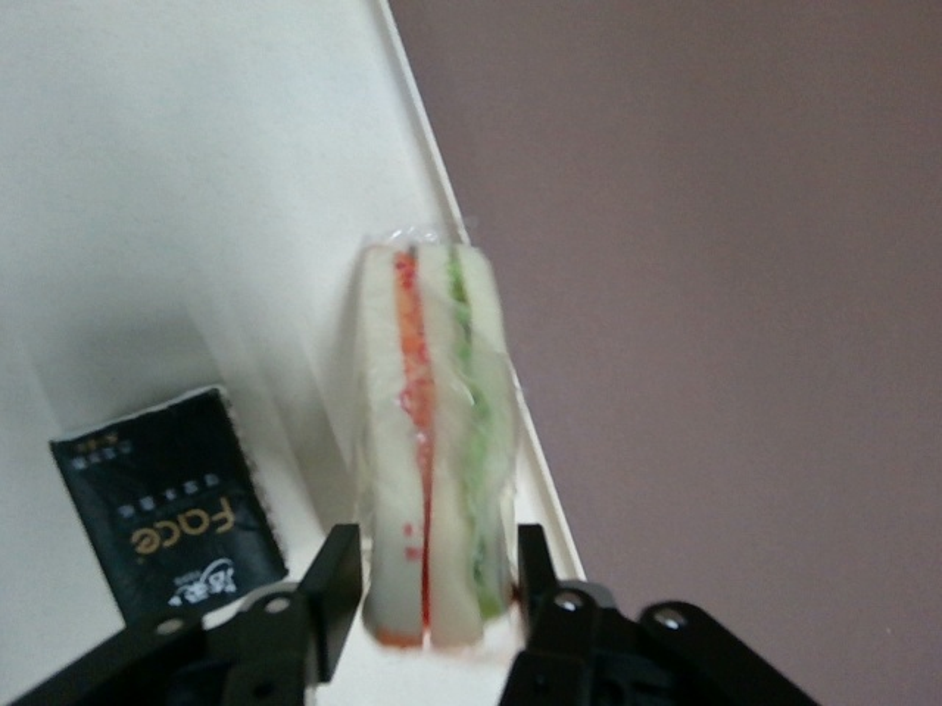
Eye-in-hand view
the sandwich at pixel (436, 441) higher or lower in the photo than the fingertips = higher
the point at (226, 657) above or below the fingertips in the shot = below
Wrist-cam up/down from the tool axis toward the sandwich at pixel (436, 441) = up
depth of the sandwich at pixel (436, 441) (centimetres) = 16.6
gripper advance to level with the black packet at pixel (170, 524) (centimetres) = 3.5
